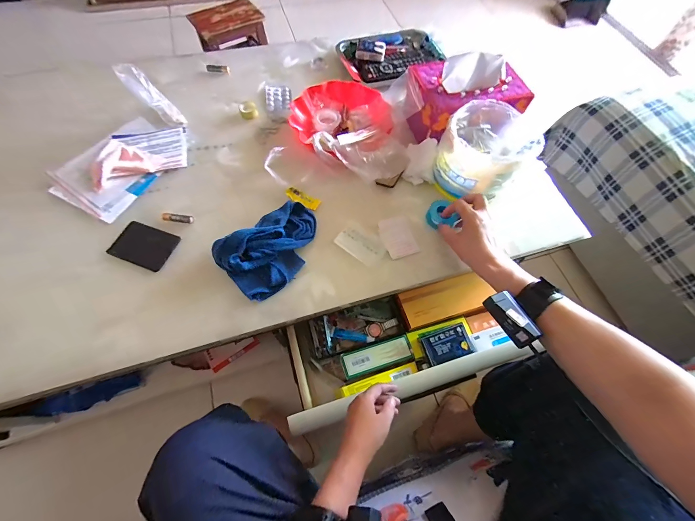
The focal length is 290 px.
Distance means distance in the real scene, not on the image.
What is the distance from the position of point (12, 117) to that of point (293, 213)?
69.9cm

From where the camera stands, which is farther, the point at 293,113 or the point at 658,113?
the point at 658,113

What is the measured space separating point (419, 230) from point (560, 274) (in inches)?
33.69

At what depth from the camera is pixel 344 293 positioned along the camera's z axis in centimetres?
46.2

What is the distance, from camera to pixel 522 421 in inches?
21.18

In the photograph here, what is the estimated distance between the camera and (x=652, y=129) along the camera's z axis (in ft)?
2.479

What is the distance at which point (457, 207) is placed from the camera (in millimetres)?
485

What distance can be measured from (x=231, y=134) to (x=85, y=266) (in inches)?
13.86

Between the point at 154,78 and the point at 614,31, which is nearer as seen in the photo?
the point at 154,78

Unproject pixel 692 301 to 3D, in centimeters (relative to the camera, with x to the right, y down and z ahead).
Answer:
(86.2, 10.3, 73.3)

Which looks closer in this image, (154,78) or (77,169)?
(77,169)

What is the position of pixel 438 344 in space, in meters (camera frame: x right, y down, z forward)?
(0.184, 0.171, 0.597)

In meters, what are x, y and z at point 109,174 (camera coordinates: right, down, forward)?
(-0.432, -0.157, 0.534)

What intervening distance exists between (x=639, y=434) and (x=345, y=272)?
371 mm

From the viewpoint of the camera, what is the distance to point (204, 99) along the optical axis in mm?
636

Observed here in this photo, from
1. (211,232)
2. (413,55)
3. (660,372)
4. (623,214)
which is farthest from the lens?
(623,214)

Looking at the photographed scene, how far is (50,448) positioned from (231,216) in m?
0.959

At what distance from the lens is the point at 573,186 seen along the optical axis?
3.069 feet

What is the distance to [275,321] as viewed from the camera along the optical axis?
0.443 meters

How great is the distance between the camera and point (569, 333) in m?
0.340

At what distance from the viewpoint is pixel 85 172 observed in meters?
0.531

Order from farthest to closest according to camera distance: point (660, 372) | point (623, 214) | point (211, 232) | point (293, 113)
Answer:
point (623, 214), point (293, 113), point (211, 232), point (660, 372)

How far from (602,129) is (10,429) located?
4.928ft
